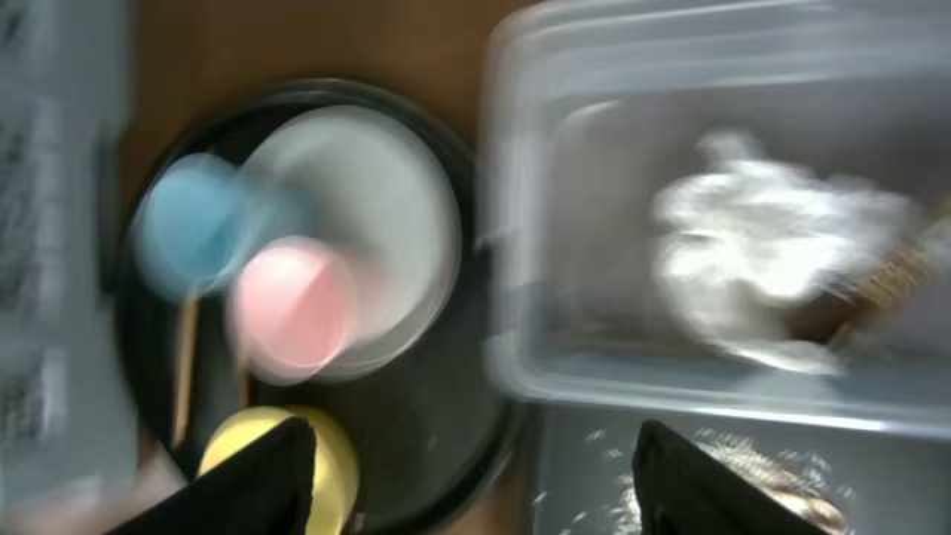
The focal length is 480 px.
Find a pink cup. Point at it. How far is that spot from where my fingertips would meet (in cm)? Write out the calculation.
Where the fingertips would meet: pixel (470, 443), depth ≈ 9.5 cm
Pink cup: pixel (305, 303), depth ≈ 28.2 cm
Forward = object depth − fingertip depth = 28.2 − 9.5 = 18.7 cm
Right of the fingertips ≈ -9.7 cm
Down from the fingertips ≈ -1.3 cm
Straight-line distance = √(forward² + right² + down²) = √(18.7² + (-9.7)² + (-1.3)²) = 21.1 cm
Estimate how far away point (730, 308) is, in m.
0.259
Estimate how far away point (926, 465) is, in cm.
27.9
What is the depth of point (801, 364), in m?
0.240
